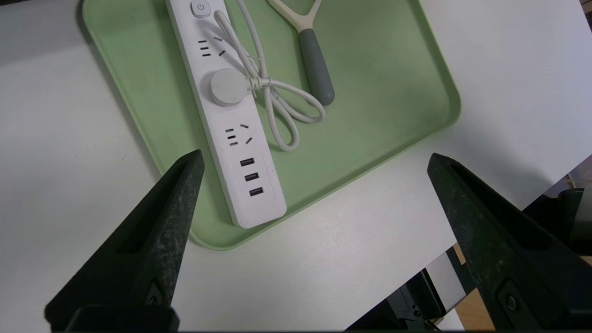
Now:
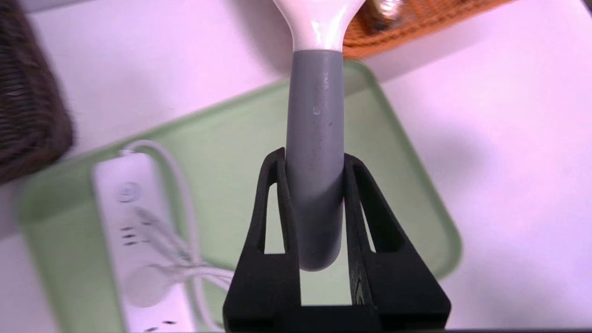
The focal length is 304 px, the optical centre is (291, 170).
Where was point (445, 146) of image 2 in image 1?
[450, 28]
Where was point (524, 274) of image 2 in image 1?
[500, 136]
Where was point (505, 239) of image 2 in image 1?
[489, 108]
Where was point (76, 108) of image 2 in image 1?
out of view
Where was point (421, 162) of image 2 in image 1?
[432, 38]
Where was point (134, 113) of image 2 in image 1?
out of view
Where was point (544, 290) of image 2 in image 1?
[512, 149]
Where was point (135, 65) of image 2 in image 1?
out of view
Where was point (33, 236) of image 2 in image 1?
[98, 48]
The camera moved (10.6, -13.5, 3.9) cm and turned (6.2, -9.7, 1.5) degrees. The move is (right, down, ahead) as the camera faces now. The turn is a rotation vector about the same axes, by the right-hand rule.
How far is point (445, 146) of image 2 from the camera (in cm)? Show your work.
In image 1: (450, 28)
Lens distortion: small
With the camera's turn undone = (450, 28) rotated by (-6.2, 9.7, -1.5) degrees = (509, 48)
Parallax in y = 48 - 146 = -98 px
Pixels from centre = 48 - 170 = -122 px
Depth = (focal length · move down - pixels from centre · move ahead) / parallax = (304 · (-13.5) - (-122) · 3.9) / (-98) = (-4104 - (-475.8)) / (-98) = -3628.2 / (-98) = 37.0 cm
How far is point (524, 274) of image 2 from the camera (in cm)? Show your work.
In image 1: (500, 136)
Lens distortion: small
With the camera's turn undone = (500, 136) rotated by (-6.2, 9.7, -1.5) degrees = (584, 160)
Parallax in y = 160 - 274 = -114 px
Pixels from centre = 160 - 170 = -10 px
Depth = (focal length · move down - pixels from centre · move ahead) / parallax = (304 · (-13.5) - (-10) · 3.9) / (-114) = (-4104 - (-39)) / (-114) = -4065 / (-114) = 35.7 cm
